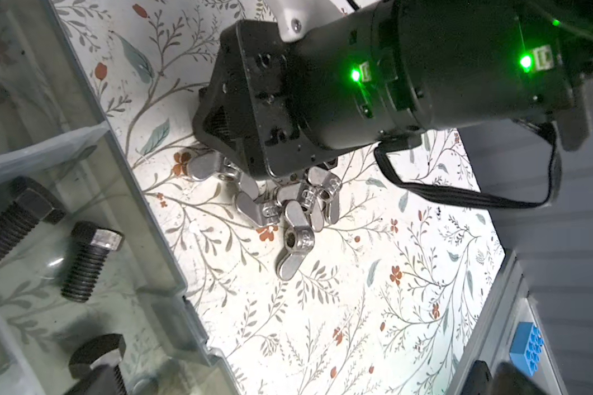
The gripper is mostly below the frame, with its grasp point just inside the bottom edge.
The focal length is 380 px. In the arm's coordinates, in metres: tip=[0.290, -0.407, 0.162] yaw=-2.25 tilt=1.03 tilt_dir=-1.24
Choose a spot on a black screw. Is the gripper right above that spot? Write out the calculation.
Black screw: at (103, 350)
Going straight down, the gripper lands at: (111, 352)
Gap right in the image: about -0.010 m
Gap up in the image: about 0.003 m
Image right, in the arm's axes = (cos(yaw), sin(yaw)) = (cos(-2.25), sin(-2.25)) = (-0.628, -0.778)
Image up, in the arm's axes = (-sin(yaw), cos(yaw)) = (0.778, -0.628)
Move = gap right * image right + gap up * image up = -0.010 * (-0.628, -0.778) + 0.003 * (0.778, -0.628) = (0.009, 0.006) m
New position = tip + move = (0.290, -0.407) + (0.009, 0.006) = (0.299, -0.401) m
Length of the move = sqrt(0.009^2 + 0.006^2) = 0.011 m
Lined up (within 0.02 m)? 0.011 < 0.02, so yes
